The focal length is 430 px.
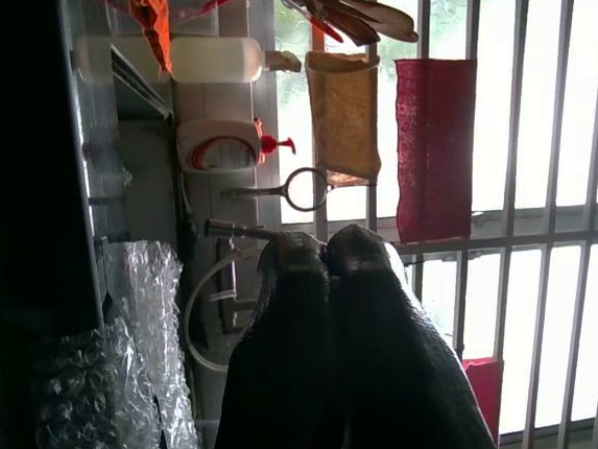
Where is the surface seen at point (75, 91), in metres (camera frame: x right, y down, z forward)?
(-0.087, -0.052, 0.161)

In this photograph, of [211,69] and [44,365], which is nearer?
[44,365]

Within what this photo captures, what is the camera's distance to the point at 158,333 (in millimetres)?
217

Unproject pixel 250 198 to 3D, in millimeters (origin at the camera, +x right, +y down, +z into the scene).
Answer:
(-86, -45, 746)

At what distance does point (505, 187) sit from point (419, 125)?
25.9 cm

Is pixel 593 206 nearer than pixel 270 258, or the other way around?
pixel 270 258

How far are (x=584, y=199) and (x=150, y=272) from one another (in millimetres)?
1040

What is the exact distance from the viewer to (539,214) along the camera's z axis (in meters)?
0.942

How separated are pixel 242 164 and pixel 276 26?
0.251 meters

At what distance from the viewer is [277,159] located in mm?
770

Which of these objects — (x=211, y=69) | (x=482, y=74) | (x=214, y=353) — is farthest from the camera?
(x=482, y=74)

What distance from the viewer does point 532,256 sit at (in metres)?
0.977

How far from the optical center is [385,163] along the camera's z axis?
817mm

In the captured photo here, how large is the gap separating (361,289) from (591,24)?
1.095 metres

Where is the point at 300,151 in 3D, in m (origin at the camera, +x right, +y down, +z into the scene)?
(0.002, -0.134, 0.779)

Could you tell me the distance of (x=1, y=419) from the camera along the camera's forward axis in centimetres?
17.0

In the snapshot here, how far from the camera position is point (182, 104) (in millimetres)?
681

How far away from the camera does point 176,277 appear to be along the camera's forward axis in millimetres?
259

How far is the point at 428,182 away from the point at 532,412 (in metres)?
0.702

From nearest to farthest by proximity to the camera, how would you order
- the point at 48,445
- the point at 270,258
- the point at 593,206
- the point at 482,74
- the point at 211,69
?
the point at 270,258 → the point at 48,445 → the point at 211,69 → the point at 482,74 → the point at 593,206

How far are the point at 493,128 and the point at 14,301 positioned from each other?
2.977 feet

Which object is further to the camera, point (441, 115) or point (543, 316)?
point (543, 316)

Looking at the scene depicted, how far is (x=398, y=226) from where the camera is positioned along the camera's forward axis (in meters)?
0.830
